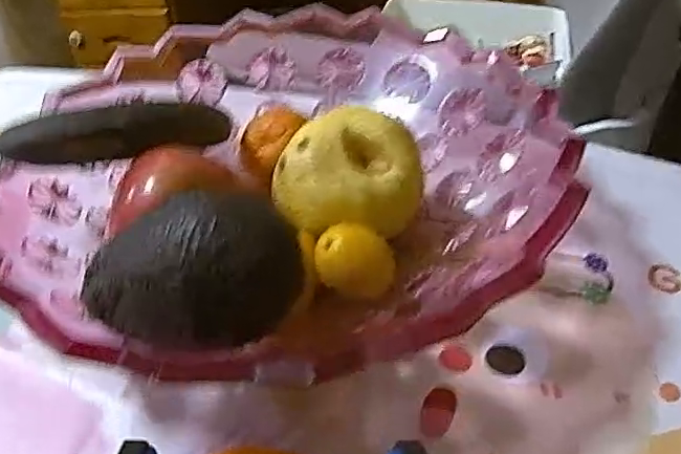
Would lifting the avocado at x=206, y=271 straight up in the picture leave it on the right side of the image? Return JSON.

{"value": "no"}

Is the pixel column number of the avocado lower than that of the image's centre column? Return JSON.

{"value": "yes"}

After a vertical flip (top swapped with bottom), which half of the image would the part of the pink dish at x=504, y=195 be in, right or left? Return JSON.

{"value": "right"}

